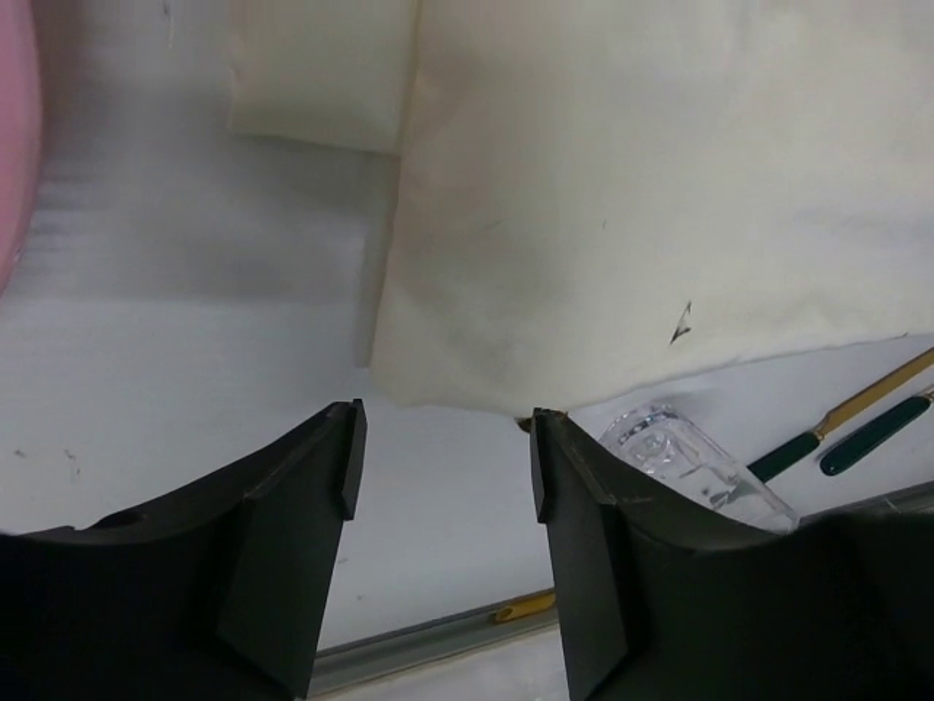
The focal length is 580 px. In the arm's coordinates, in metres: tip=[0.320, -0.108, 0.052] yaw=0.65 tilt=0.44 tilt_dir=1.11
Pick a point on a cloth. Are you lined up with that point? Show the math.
Cloth: pixel (653, 190)
Where the gripper would land: (398, 333)
Offset right in the picture ≈ 0.083 m
Offset up in the picture ≈ 0.035 m
Picture right, in the arm's axes = (cos(yaw), sin(yaw)) = (cos(0.65), sin(0.65)) = (0.796, 0.605)
Picture up, in the arm's axes = (-sin(yaw), cos(yaw)) = (-0.605, 0.796)
Move = offset right · picture right + offset up · picture up = 0.083 · (0.796, 0.605) + 0.035 · (-0.605, 0.796) = (0.045, 0.078) m
New position = tip + move = (0.320, -0.108) + (0.045, 0.078) = (0.365, -0.030) m
Distance to move = √(0.045² + 0.078²) = 0.090 m
Lined up (within 0.02 m)? 0.090 ≥ 0.02, so no
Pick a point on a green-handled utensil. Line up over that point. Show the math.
Green-handled utensil: pixel (883, 427)
Where the gripper would land: (398, 333)
Offset right in the picture ≈ 0.330 m
Offset up in the picture ≈ -0.174 m
Picture right, in the arm's axes = (cos(yaw), sin(yaw)) = (cos(0.65), sin(0.65)) = (0.796, 0.605)
Picture up, in the arm's axes = (-sin(yaw), cos(yaw)) = (-0.605, 0.796)
Move = offset right · picture right + offset up · picture up = 0.330 · (0.796, 0.605) + (-0.174) · (-0.605, 0.796) = (0.368, 0.061) m
New position = tip + move = (0.320, -0.108) + (0.368, 0.061) = (0.688, -0.047) m
Distance to move = √(0.368² + 0.061²) = 0.373 m
Already lined up (within 0.02 m)? 0.373 ≥ 0.02, so no
